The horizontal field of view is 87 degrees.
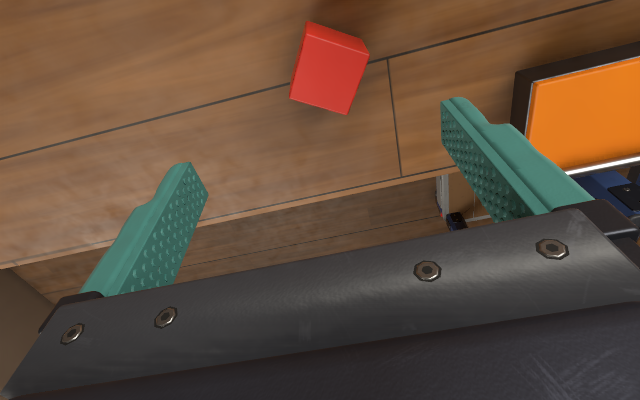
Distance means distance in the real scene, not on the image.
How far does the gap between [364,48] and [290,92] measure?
0.065 m

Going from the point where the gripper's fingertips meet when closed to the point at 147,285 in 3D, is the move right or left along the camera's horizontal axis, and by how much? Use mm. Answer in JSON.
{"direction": "left", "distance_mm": 53}

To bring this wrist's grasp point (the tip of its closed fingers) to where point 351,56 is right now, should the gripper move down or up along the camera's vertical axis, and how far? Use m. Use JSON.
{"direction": "up", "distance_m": 0.083}

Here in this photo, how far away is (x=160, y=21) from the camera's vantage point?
273mm

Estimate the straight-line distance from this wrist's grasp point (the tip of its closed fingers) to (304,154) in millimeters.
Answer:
202

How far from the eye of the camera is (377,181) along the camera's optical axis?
1.229ft

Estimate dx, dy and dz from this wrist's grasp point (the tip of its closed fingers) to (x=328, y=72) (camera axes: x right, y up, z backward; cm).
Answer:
(0.9, 7.4, -10.1)

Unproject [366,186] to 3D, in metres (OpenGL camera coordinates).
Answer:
(0.052, 0.015, -0.378)

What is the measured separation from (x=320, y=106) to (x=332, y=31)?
0.202 ft

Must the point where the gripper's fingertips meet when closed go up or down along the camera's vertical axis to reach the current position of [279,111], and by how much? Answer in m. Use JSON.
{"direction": "up", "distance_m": 0.063}

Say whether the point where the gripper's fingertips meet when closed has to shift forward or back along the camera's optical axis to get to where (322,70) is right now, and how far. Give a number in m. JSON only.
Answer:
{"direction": "forward", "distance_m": 0.100}

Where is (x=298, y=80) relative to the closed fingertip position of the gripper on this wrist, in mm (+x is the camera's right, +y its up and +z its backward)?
(-14, 69, -104)

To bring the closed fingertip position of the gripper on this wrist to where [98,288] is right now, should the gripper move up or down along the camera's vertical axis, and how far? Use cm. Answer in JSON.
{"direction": "down", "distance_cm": 4.7}

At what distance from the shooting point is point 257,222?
139.6 centimetres

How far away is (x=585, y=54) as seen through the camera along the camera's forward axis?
0.295 m

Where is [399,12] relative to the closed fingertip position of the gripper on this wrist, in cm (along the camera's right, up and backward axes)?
(6.7, 13.1, -12.2)

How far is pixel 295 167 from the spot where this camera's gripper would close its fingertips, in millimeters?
211

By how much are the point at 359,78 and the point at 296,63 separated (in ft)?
0.165

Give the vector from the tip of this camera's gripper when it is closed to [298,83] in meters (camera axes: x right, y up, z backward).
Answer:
(-0.014, 0.067, -0.105)

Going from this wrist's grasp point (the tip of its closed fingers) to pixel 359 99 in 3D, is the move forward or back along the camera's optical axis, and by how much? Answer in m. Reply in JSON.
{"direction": "forward", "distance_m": 0.166}
